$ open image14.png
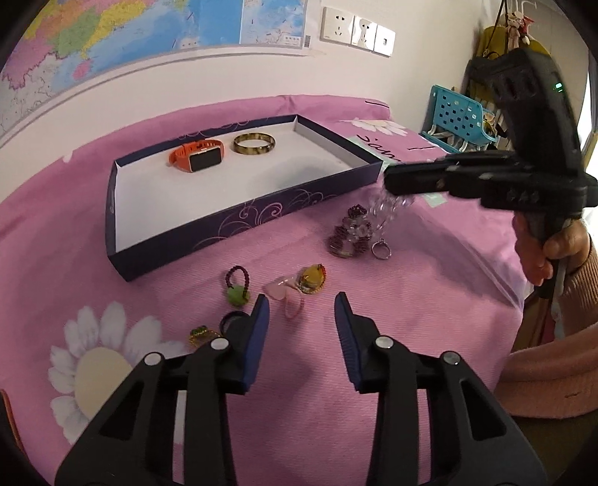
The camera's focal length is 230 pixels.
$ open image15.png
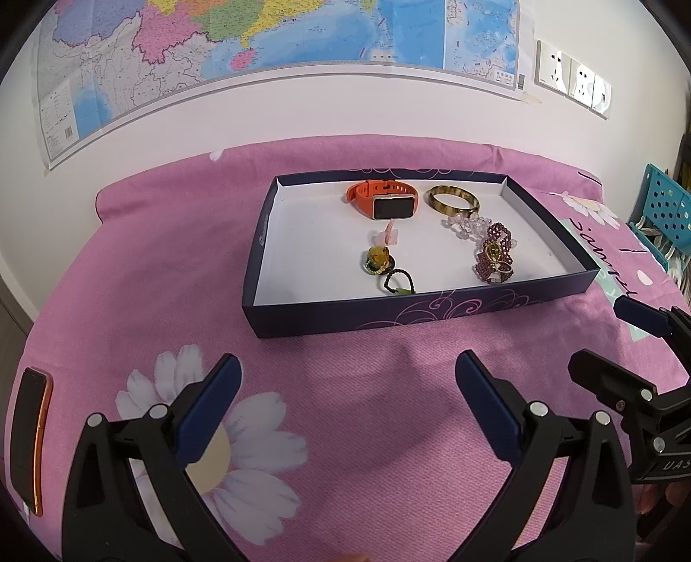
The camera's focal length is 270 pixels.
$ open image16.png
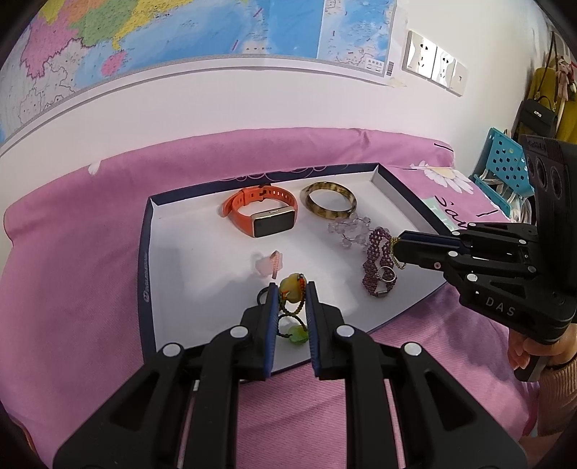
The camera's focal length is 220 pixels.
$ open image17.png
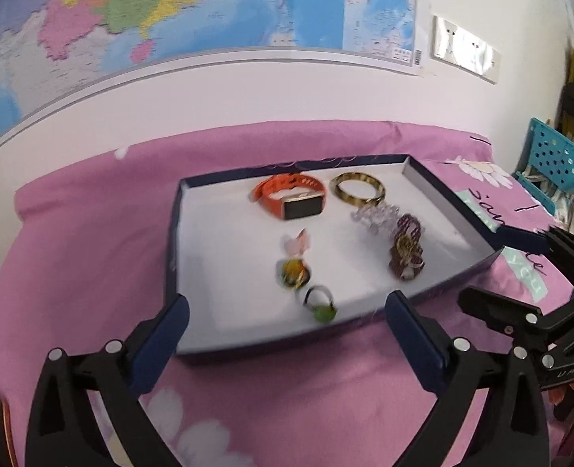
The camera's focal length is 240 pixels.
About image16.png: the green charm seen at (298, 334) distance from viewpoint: 0.14 m
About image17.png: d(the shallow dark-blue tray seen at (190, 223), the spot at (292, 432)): 0.20 m
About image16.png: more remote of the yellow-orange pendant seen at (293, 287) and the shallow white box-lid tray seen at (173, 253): the shallow white box-lid tray
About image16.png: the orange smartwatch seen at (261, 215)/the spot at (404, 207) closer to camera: the orange smartwatch seen at (261, 215)
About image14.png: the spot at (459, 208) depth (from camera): 0.27 m
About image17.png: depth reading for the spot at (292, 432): 0.11 m
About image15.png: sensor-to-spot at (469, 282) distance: 0.19 m
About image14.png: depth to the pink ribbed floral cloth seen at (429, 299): 0.17 m
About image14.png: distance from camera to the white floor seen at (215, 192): 0.23 m
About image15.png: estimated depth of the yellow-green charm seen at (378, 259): 0.20 m
